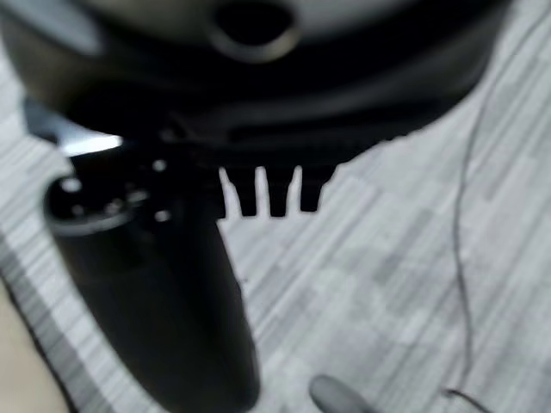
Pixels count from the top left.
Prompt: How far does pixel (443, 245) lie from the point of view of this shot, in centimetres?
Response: Around 65.3 centimetres

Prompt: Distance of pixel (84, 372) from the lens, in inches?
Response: Around 23.5 inches

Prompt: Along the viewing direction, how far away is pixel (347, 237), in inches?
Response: Around 28.0 inches

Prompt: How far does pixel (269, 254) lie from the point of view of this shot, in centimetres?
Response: Around 74.6 centimetres

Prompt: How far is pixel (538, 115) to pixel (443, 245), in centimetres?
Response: Around 47.9 centimetres

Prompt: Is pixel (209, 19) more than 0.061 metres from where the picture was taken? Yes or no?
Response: No

